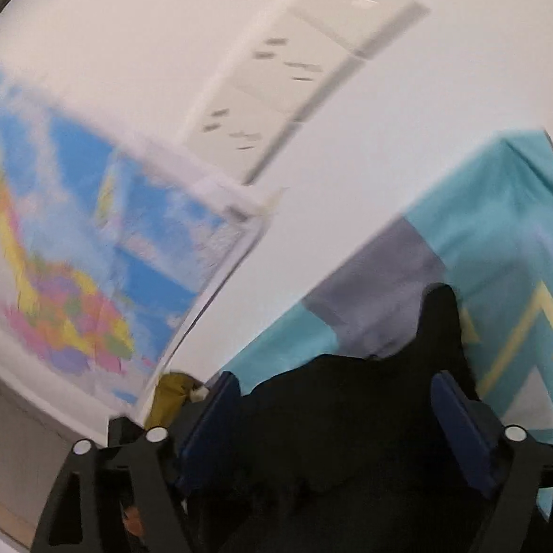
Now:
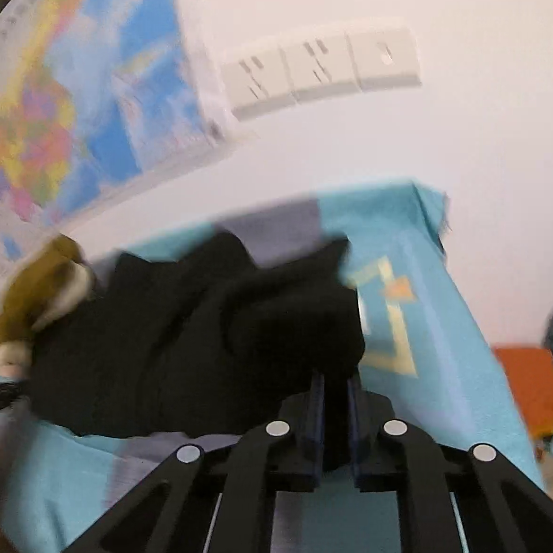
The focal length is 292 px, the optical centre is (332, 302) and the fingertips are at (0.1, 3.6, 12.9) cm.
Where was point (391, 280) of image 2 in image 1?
out of view
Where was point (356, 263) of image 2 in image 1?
[506, 313]
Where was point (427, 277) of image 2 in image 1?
out of view
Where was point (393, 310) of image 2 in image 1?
out of view
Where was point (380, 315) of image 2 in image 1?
out of view
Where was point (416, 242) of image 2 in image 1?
out of view
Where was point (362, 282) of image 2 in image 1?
[534, 347]
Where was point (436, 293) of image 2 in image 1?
out of view
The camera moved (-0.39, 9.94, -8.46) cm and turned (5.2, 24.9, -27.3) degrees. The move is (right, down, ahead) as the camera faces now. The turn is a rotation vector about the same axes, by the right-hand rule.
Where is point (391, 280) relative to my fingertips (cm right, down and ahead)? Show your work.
In image 1: out of view, so can't triangulate
Depth by eye ≈ 27.5 cm
Right of the camera = (x - centre x) * depth / focal length = (391 - 332) * 27.5 / 292 = 5.6 cm
Down from the camera = (y - centre y) * depth / focal length = (280 - 302) * 27.5 / 292 = -2.1 cm
From the fingertips = (right, down, depth) - fingertips = (5.6, -2.1, 27.5) - (0.1, 3.6, 12.9) = (5.5, -5.7, 14.6) cm
Is that point where the fingertips would close? no
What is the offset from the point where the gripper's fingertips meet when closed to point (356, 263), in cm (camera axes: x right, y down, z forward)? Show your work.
In image 1: (506, 313)
Lens distortion: large, but it has little effect on this depth
Corrected for the turn = (506, 313) rotated by (-5.2, -24.9, 27.3) degrees = (341, 378)
Disparity in y = 378 - 263 = 115 px
Pixels from centre = 378 - 302 = 76 px
Depth = (focal length * move down - pixels from centre * move ahead) / disparity = (292 * 9.94 - 76 * (-8.46)) / 115 = (2902.48 - (-642.96)) / 115 = 3545.44 / 115 = 30.8 cm
Right of the camera = (x - centre x) * depth / focal length = (356 - 332) * 30.8 / 292 = 2.5 cm
Down from the camera = (y - centre y) * depth / focal length = (263 - 302) * 30.8 / 292 = -4.1 cm
From the fingertips = (right, down, depth) - fingertips = (2.5, -4.1, 30.8) - (0.1, 3.6, 12.9) = (2.4, -7.7, 17.9) cm
Is that point where the fingertips would close? no
